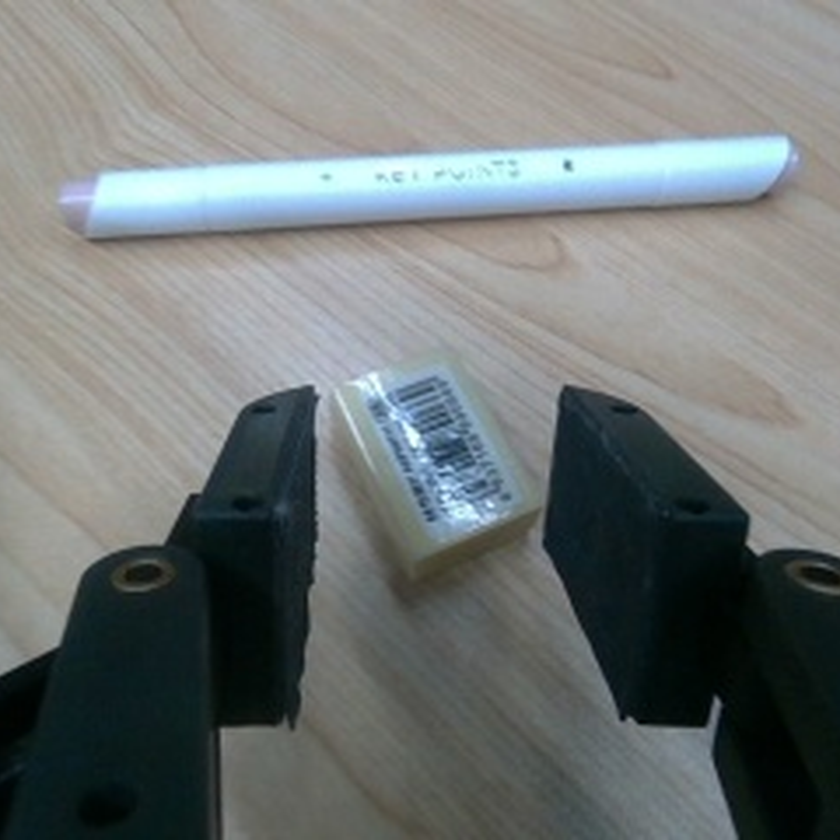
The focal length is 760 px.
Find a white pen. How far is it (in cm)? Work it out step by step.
Position in the image: (404, 187)
Opposite edges: (61, 207), (795, 166)
Span in pixels = √((795 − 61)² + (207 − 166)²) = 735 px
True span ≈ 14.5 cm
Distance = focal length × true span / span in pixels = 760 × 14.5 / 735 = 15.0 cm
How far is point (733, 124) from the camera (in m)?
0.17
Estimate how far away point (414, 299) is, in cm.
14.8
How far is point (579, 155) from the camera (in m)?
0.15
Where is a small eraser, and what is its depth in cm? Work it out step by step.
Position in the image: (456, 495)
Opposite edges: (402, 370), (480, 550)
Span in pixels = √((480 − 402)² + (550 − 370)²) = 196 px
True span ≈ 3.1 cm
Distance = focal length × true span / span in pixels = 760 × 3.1 / 196 = 12.0 cm
